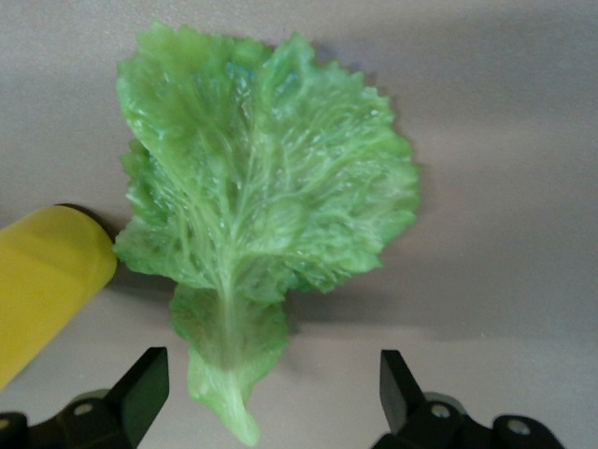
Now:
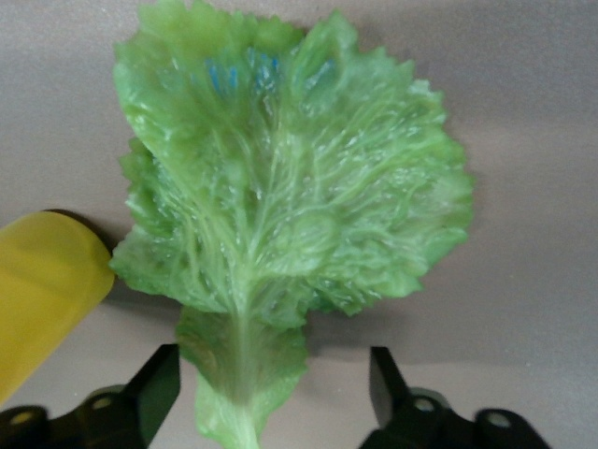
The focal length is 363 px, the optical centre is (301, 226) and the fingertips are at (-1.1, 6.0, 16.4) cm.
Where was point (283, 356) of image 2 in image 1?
[266, 330]
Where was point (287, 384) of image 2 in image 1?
[270, 357]
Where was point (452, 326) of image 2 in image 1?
[415, 302]
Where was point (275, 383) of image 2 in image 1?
[259, 354]
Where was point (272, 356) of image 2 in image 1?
[256, 329]
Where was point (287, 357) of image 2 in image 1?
[269, 331]
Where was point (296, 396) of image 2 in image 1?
[282, 371]
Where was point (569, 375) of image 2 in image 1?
[521, 344]
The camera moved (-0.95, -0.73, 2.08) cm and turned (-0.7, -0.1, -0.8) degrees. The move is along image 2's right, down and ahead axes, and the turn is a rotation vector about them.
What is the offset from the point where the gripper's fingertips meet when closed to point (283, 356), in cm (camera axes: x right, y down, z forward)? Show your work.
In image 1: (266, 330)
Lens distortion: small
Without the rotation = (266, 330) rotated by (0.7, 0.1, 0.8) degrees = (265, 325)
Parallax in y = 325 - 356 = -31 px
Pixels from centre = 325 - 226 = 99 px
Depth = (focal length × move down - pixels from centre × move ahead) / parallax = (363 × (-0.73) - 99 × 2.08) / (-31) = (-264.99 - 205.92) / (-31) = -470.91 / (-31) = 15.2 cm
Right of the camera = (x - centre x) × depth / focal length = (283 - 301) × 15.2 / 363 = -0.8 cm
Down from the camera = (y - centre y) × depth / focal length = (356 - 226) × 15.2 / 363 = 5.4 cm
From the fingertips = (right, down, depth) - fingertips = (-0.8, 5.4, 15.2) - (-1.1, 6.0, 16.4) = (0.3, -0.6, -1.2) cm
Between the fingers? yes
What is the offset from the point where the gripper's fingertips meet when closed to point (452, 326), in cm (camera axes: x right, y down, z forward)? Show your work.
In image 1: (415, 302)
Lens distortion: small
Without the rotation = (415, 302) rotated by (0.7, 0.1, 0.8) degrees = (414, 299)
Parallax in x = 414 - 452 = -38 px
Pixels from centre = 414 - 301 = 113 px
Depth = (focal length × move right - pixels from centre × move ahead) / parallax = (363 × (-0.95) - 113 × 2.08) / (-38) = (-344.85 - 235.04) / (-38) = -579.89 / (-38) = 15.3 cm
Right of the camera = (x - centre x) × depth / focal length = (452 - 301) × 15.3 / 363 = 6.4 cm
Down from the camera = (y - centre y) × depth / focal length = (326 - 226) × 15.3 / 363 = 4.2 cm
From the fingertips = (right, down, depth) - fingertips = (6.4, 4.2, 15.3) - (-1.1, 6.0, 16.4) = (7.5, -1.8, -1.1) cm
Between the fingers? no
